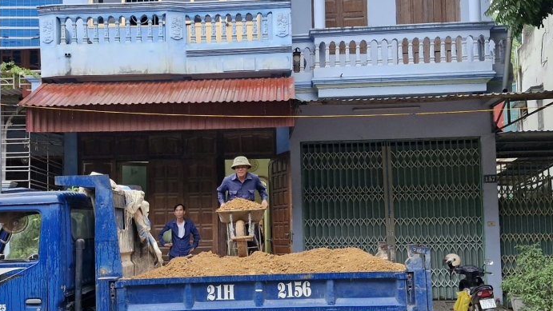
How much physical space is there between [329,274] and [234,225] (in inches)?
61.8

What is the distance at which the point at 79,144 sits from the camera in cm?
1121

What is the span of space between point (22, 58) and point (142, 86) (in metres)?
5.54

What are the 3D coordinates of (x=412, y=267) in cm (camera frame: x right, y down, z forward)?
(109, 90, 526)

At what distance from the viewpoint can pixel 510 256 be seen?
37.0 feet

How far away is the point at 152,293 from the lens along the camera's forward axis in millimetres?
5185

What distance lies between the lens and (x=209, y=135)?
36.9 feet

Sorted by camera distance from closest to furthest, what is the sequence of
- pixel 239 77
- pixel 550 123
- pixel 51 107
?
pixel 51 107 < pixel 239 77 < pixel 550 123

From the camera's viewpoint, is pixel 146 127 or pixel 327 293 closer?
pixel 327 293

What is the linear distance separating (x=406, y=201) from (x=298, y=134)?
217cm

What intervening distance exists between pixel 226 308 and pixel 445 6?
877 centimetres

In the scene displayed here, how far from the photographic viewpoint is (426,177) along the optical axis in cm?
1130

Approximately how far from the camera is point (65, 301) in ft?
17.4

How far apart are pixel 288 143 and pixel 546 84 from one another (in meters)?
12.0

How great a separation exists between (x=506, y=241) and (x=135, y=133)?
6.63 meters

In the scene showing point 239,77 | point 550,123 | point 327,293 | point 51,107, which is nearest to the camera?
point 327,293

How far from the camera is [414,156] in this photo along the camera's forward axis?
11.3 m

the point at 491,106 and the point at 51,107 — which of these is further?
the point at 491,106

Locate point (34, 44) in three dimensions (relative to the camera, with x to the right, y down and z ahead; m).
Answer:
(-5.24, -2.41, 13.86)

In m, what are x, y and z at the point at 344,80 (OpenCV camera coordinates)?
(1.11, -1.24, 10.93)

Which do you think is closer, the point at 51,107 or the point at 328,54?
the point at 51,107

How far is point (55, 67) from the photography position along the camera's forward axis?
410 inches

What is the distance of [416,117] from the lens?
440 inches
